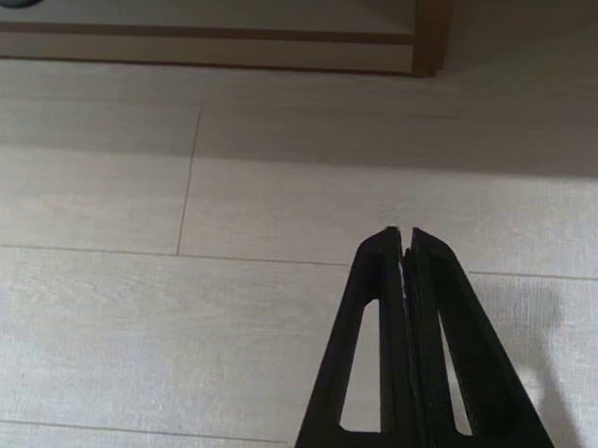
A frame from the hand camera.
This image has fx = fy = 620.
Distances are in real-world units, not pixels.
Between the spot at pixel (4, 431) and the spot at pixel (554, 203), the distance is 0.66 m.
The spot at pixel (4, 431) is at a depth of 0.67 m.
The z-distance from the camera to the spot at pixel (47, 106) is 0.80 m.
